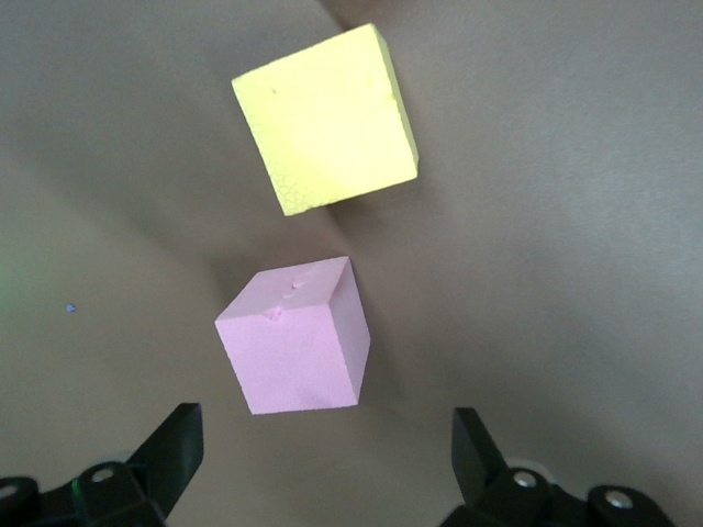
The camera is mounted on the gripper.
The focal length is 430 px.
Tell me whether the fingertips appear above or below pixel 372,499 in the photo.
above
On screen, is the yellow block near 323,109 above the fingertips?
yes
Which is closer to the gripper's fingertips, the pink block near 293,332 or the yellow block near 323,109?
the pink block
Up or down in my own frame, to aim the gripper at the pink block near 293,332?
up
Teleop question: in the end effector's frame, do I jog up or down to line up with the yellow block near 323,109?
up
